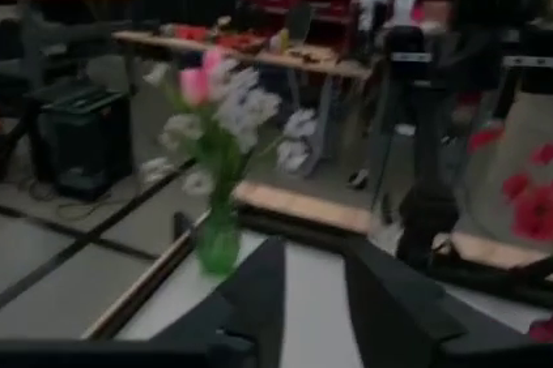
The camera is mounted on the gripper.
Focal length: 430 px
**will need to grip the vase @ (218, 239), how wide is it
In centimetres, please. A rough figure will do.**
6 centimetres.

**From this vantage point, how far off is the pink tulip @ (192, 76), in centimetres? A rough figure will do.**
50 centimetres.

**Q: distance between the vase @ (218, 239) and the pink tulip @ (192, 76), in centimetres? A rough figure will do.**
26 centimetres.

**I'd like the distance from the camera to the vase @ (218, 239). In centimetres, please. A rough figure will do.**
65 centimetres.

